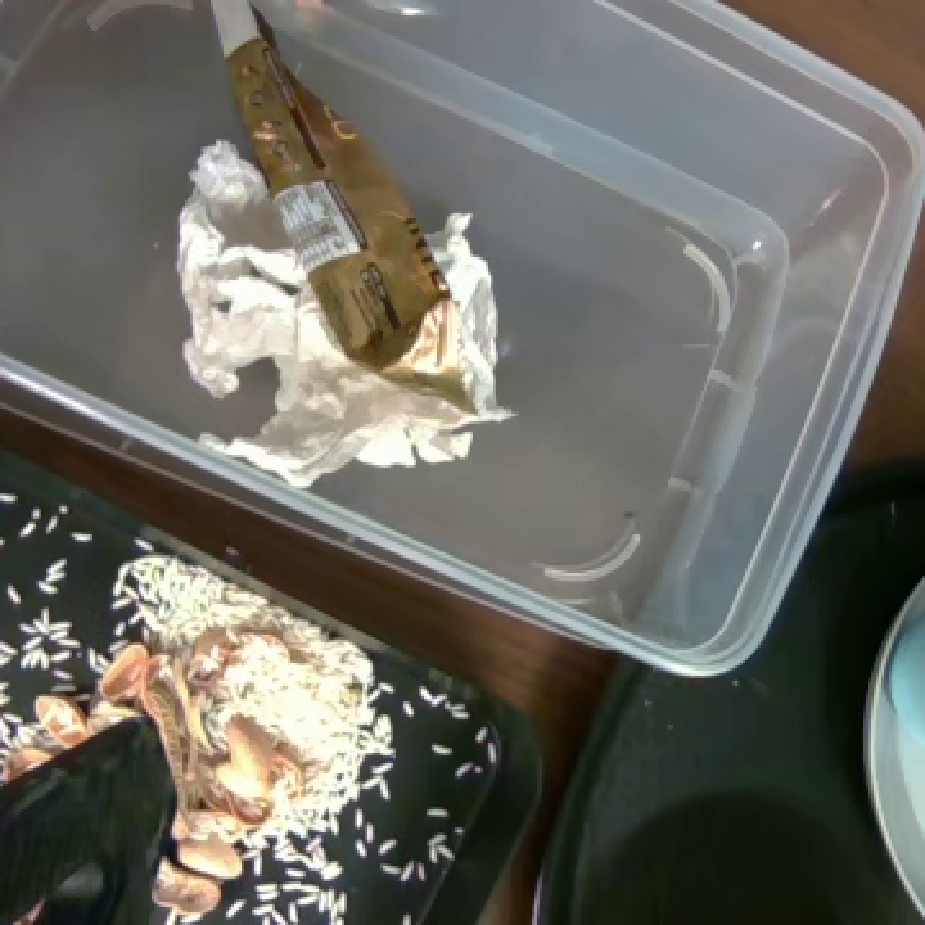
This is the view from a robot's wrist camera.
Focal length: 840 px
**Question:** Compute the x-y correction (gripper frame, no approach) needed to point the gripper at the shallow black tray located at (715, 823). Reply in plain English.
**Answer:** You'd move 49 mm right and 183 mm down.

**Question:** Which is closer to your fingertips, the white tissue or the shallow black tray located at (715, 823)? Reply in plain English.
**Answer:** The white tissue is nearest.

